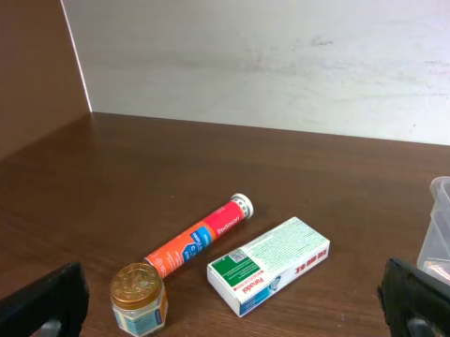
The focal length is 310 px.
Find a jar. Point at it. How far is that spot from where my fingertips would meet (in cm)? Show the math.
Where the fingertips would meet: pixel (234, 276), depth: about 9.5 cm
Jar: pixel (139, 299), depth: about 22.9 cm
Forward = object depth - fingertip depth = 22.9 - 9.5 = 13.4 cm
Right of the fingertips: about -7.3 cm
Down from the fingertips: about 6.5 cm
Total distance = sqrt(forward^2 + right^2 + down^2) = sqrt(13.4^2 + (-7.3)^2 + 6.5^2) = 16.6 cm
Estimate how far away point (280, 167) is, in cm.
49.7
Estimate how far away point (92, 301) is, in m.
0.283
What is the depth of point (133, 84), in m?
0.679
